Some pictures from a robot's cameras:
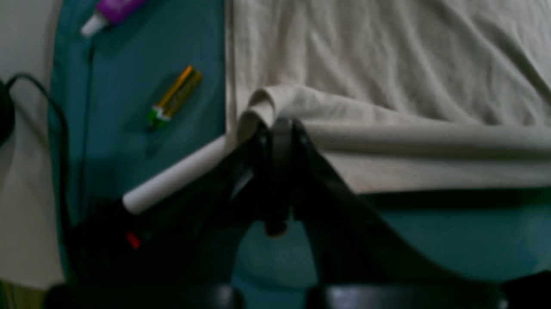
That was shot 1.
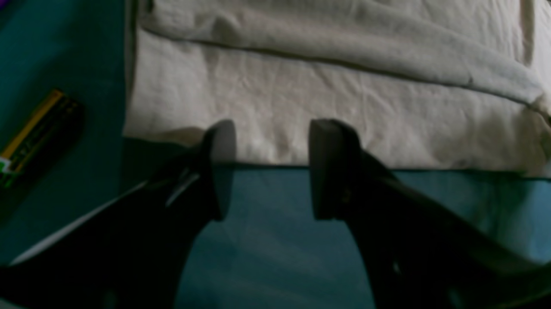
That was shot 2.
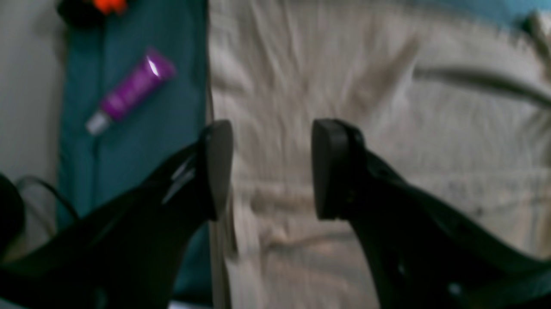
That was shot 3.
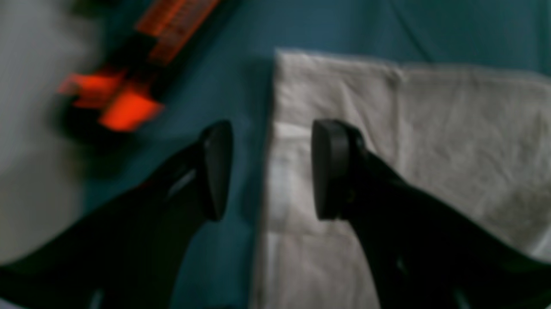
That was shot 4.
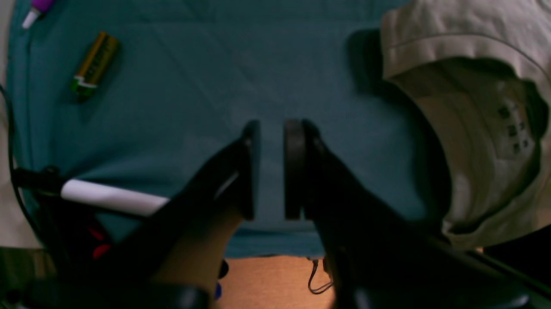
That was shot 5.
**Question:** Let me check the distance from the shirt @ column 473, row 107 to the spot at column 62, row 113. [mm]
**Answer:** 323

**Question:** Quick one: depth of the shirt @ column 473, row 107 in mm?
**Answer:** 180

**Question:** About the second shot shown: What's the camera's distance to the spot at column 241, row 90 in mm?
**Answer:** 142

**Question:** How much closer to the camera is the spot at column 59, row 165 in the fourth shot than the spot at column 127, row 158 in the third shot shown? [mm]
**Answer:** 49

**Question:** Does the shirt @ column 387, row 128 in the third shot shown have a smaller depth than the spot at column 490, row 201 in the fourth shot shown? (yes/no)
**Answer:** no

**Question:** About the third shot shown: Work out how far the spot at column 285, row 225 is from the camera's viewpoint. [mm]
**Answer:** 209

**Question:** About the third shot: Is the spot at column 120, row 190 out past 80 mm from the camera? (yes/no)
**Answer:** yes

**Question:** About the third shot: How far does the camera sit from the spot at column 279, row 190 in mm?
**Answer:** 213

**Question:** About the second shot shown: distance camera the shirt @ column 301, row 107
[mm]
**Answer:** 158

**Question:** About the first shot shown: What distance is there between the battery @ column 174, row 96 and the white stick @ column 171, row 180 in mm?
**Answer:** 59

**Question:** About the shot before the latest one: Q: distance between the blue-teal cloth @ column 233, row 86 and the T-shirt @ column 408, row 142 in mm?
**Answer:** 117

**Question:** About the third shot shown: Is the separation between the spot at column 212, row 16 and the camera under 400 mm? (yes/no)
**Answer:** yes

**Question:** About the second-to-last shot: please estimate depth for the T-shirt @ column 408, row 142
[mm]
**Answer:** 150

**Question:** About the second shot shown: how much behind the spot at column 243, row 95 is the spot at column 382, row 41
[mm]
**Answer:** 27

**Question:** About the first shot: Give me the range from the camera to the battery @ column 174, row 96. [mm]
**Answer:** 167

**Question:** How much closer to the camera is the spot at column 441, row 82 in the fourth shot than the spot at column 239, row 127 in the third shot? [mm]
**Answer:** 68

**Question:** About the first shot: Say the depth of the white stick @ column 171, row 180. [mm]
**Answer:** 163

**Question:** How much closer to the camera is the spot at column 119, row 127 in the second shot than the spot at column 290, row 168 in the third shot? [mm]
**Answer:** 97

